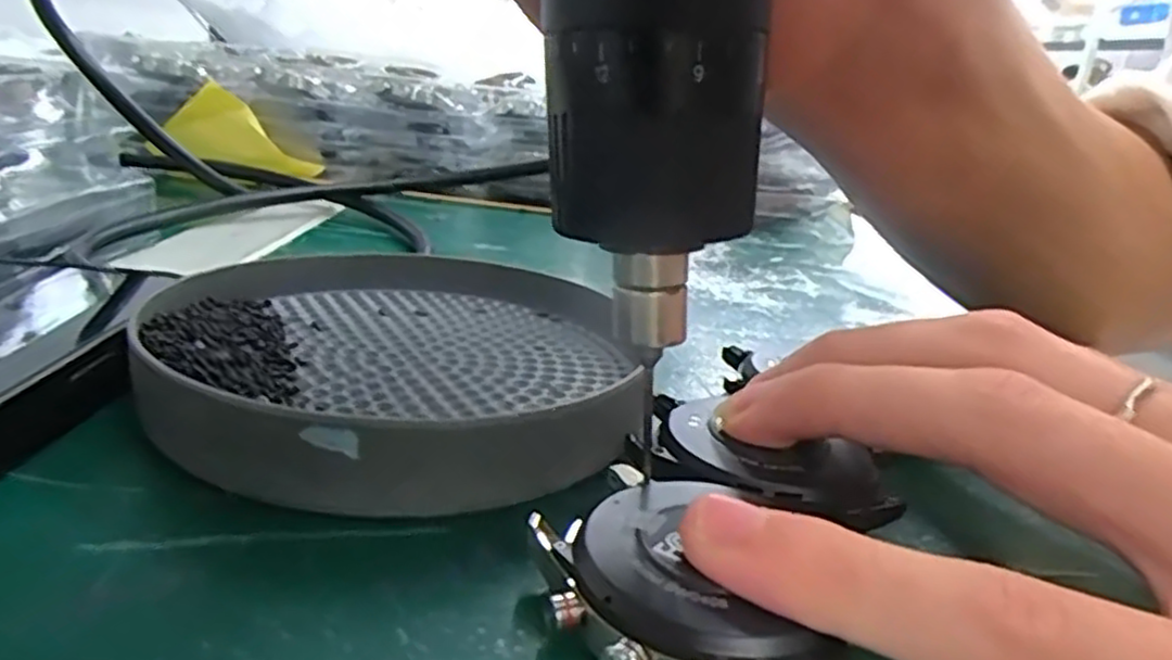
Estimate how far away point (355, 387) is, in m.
0.182
